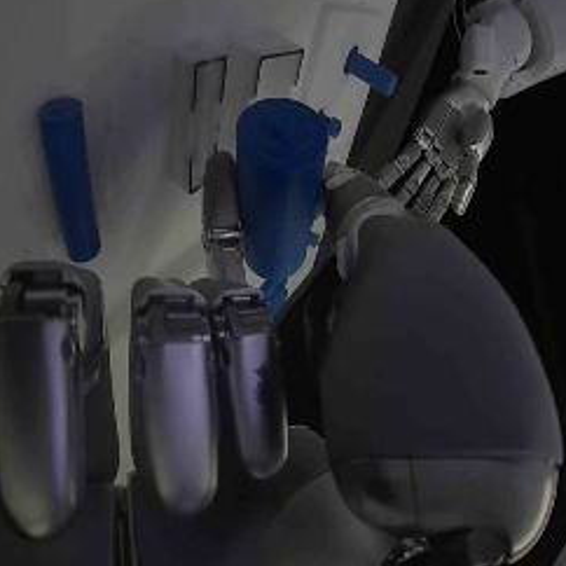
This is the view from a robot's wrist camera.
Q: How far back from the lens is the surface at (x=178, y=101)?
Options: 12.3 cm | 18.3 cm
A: 12.3 cm
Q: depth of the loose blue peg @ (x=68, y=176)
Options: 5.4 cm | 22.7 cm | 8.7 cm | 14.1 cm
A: 8.7 cm
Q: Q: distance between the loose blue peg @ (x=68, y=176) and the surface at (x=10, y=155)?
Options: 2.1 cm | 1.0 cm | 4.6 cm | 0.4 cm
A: 2.1 cm
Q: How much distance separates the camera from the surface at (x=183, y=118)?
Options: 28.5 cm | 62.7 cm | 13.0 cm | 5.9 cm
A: 13.0 cm
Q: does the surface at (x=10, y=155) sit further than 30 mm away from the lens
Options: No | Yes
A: Yes
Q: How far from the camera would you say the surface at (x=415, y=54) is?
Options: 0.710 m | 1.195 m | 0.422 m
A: 0.422 m
